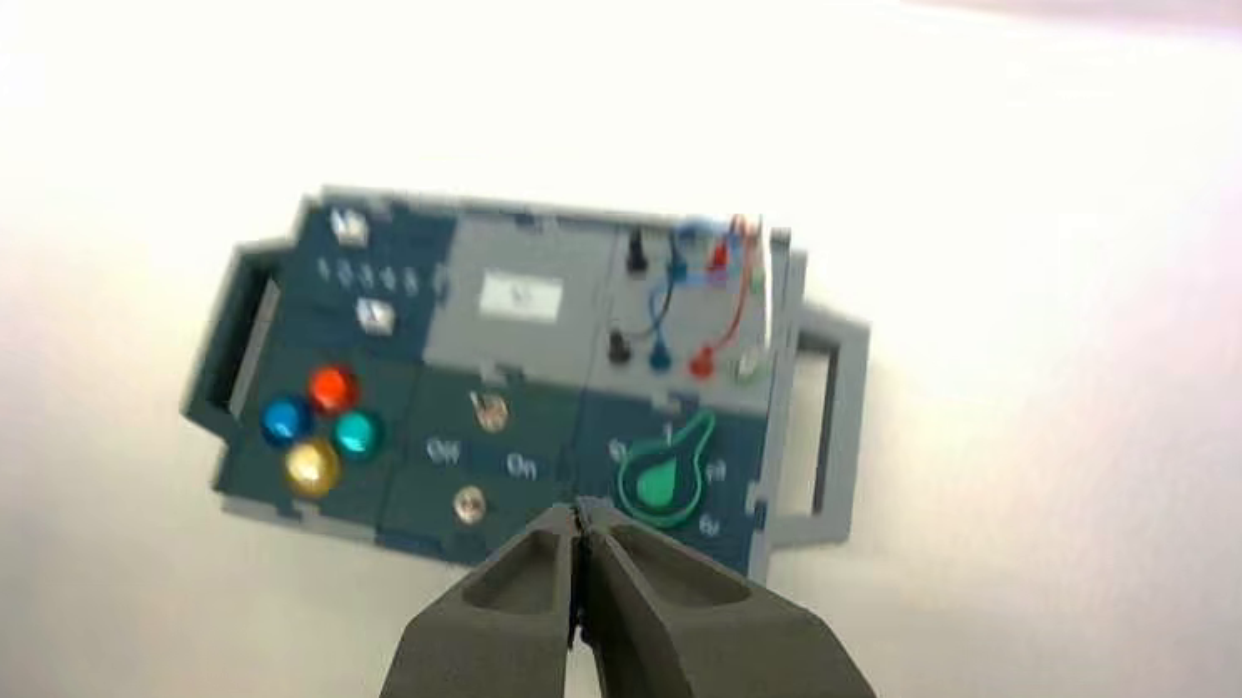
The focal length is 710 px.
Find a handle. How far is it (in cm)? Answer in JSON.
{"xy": [256, 263], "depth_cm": 46.3}
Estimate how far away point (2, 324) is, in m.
0.59
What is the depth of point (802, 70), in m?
0.54
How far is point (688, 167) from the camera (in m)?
0.53
